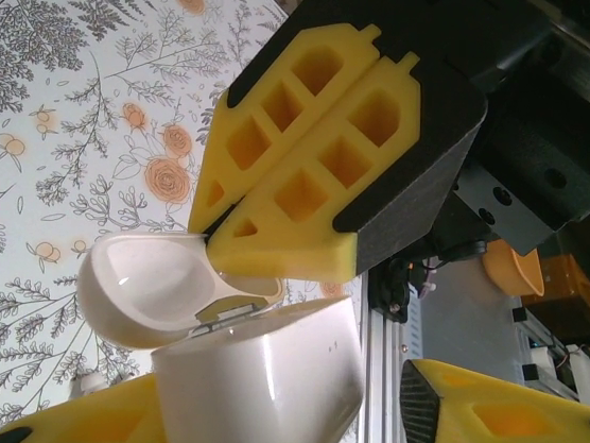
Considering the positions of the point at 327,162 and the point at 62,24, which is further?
the point at 62,24

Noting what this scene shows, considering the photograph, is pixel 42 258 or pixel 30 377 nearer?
pixel 30 377

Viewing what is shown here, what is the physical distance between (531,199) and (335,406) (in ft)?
0.255

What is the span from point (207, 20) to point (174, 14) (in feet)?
0.142

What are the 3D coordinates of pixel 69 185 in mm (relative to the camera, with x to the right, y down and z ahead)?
(-146, -23, 269)

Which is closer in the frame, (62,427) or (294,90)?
(62,427)

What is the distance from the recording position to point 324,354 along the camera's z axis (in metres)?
0.078

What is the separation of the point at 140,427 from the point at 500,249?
2.713 feet

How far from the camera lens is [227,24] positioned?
0.455 metres

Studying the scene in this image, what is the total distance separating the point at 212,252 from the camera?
0.096 m

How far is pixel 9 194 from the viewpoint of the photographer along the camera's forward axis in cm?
24.2

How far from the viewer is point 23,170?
9.94 inches

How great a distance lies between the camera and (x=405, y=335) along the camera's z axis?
1.686 feet

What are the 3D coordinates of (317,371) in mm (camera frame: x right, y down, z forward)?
(4, 27, 74)

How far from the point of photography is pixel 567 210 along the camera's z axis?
0.344ft

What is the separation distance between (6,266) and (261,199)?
20.5cm

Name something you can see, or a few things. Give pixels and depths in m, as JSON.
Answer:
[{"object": "white charging case", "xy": [262, 393], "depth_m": 0.059}]

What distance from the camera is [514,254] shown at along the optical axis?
763mm
